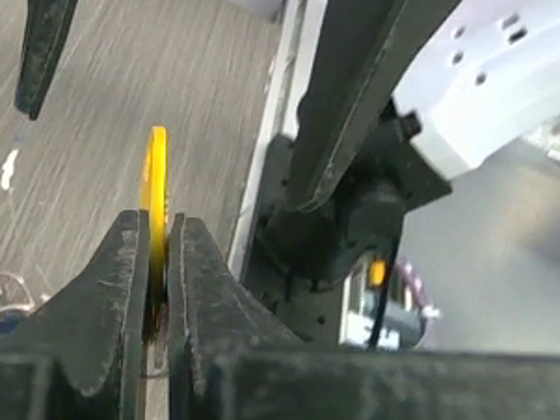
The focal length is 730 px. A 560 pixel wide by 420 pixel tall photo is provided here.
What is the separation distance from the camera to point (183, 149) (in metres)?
0.521

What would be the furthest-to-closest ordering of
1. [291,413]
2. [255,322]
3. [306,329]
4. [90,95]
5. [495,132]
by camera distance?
[90,95]
[306,329]
[495,132]
[255,322]
[291,413]

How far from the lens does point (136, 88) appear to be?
1.752ft

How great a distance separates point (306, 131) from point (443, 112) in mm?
212

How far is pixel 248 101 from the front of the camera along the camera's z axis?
0.586m

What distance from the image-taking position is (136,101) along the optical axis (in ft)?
1.726

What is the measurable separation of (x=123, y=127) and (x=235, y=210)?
0.098 metres

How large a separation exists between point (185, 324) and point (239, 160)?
456 mm

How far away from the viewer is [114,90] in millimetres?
522

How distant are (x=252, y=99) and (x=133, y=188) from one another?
153 mm

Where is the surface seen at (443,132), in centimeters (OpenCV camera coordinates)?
(8.1, -4.0, 38.1)

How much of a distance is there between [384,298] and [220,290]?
354 millimetres

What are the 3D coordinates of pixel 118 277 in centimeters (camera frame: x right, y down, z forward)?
(-2.3, 1.0, 10.4)

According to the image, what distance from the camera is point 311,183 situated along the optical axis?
17.2 centimetres

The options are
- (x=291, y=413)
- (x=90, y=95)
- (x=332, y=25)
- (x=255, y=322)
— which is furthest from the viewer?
(x=90, y=95)

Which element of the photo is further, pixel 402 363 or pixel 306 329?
pixel 306 329

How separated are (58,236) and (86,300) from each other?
352mm

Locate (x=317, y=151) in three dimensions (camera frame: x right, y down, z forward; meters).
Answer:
(0.008, -0.014, 0.172)

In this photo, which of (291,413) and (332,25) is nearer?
(291,413)

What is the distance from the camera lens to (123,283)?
10.2 cm

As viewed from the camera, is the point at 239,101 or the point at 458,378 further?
the point at 239,101

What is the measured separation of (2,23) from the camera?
507 millimetres

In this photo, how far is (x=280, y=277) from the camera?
18.91 inches
